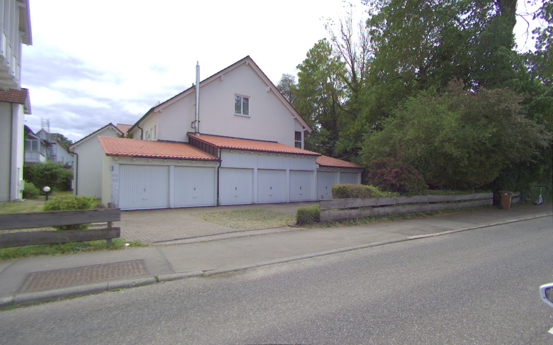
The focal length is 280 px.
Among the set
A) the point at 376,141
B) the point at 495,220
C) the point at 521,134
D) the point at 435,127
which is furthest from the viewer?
the point at 521,134

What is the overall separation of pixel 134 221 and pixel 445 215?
11397mm

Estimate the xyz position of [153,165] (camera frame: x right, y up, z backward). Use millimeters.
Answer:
(-6271, 451, -14198)

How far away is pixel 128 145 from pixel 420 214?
13736mm

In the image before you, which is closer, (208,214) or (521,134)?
(208,214)

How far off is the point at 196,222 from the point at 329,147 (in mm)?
23712

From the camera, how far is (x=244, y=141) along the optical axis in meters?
18.8

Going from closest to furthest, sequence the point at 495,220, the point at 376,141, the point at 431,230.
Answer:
the point at 431,230, the point at 495,220, the point at 376,141

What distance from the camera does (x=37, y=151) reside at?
105ft

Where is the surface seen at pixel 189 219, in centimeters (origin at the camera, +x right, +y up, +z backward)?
(-312, -150, -991)

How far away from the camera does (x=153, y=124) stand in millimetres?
19240

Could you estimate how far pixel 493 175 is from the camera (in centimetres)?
1614

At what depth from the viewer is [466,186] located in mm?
15043

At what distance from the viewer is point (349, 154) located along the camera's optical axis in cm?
2805

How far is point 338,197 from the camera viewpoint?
9212 millimetres

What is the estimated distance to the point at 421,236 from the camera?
7443 millimetres

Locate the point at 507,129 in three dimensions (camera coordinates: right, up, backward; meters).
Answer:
(11.31, 2.17, -14.04)

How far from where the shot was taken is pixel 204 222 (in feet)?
30.9

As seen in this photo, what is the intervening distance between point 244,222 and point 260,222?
56 centimetres

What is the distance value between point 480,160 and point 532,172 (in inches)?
272

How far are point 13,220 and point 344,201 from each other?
824cm

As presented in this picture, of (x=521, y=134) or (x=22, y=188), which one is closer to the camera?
(x=521, y=134)

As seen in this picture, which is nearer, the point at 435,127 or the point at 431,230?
the point at 431,230
